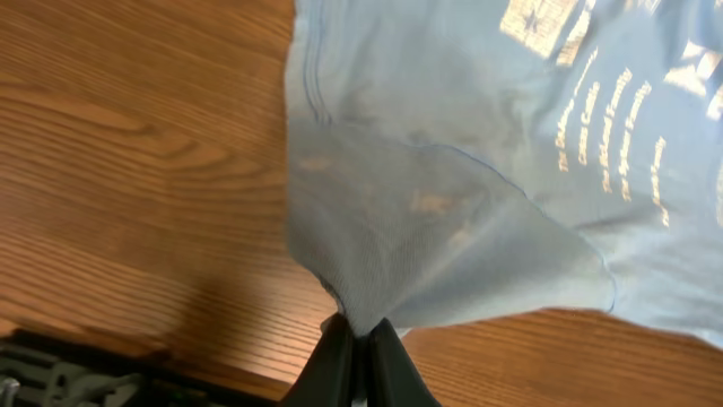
Estimate the real-world distance between the spot at (567, 78) and the spot at (101, 195).
(A) 108 centimetres
(B) 24 centimetres
(C) 66 centimetres
(D) 40 centimetres
D

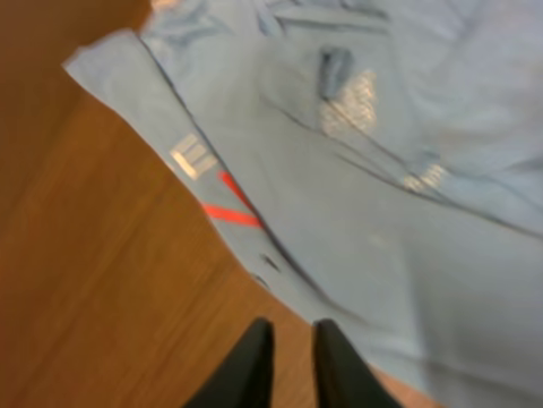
Estimate the real-world distance between the spot at (352, 239) and the spot at (92, 100).
(A) 30 centimetres
(B) 14 centimetres
A

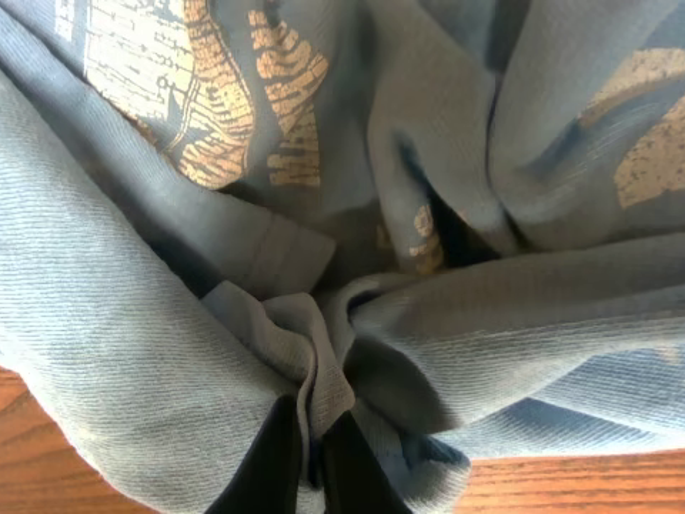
Estimate the real-world distance between the spot at (660, 204) and the spot at (614, 117). Give it in centimeters.
2 centimetres

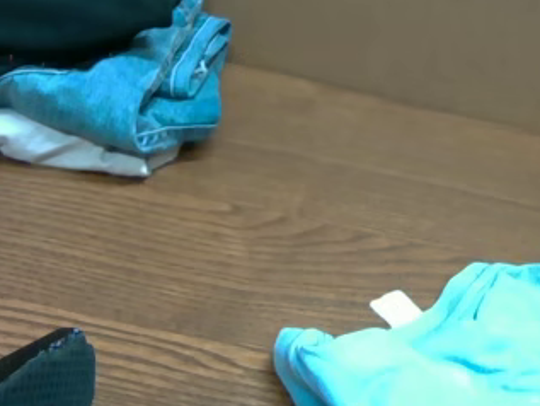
Estimate the real-world distance between the spot at (402, 188) and the spot at (462, 79).
(A) 19 centimetres
(B) 12 centimetres
(C) 30 centimetres
A

